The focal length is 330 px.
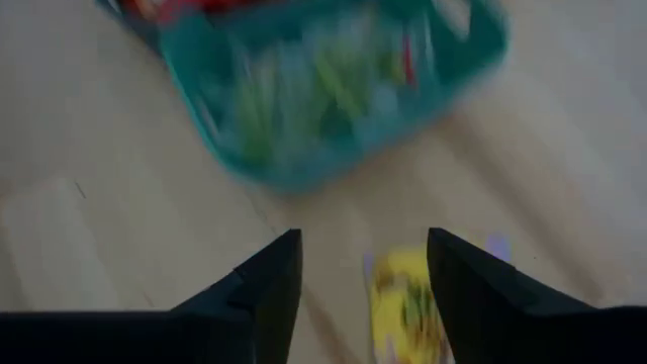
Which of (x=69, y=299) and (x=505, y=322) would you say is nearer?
(x=505, y=322)

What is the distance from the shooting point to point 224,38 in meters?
0.181

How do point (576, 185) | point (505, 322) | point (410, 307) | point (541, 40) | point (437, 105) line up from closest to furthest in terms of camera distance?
point (505, 322)
point (437, 105)
point (410, 307)
point (576, 185)
point (541, 40)

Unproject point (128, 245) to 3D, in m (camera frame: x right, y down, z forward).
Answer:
(-0.114, 0.035, 0.190)

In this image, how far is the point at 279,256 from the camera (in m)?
0.082

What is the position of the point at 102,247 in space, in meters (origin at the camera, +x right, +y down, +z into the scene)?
(-0.130, 0.036, 0.190)

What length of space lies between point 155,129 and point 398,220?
163 mm

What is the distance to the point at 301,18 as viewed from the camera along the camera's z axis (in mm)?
196

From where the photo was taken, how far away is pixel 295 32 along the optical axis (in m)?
0.200

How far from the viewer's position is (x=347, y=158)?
0.143m

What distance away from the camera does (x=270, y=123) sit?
0.162 m

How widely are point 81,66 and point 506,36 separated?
261mm

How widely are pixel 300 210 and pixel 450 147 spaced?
0.334 ft

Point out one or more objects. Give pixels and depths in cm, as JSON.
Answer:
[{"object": "loose yellow packet", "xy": [406, 302], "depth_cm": 17.8}]

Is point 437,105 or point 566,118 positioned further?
point 566,118

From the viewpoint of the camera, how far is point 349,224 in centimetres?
19.4

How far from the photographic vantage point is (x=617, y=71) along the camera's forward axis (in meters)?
0.223

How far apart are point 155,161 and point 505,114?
0.740 ft
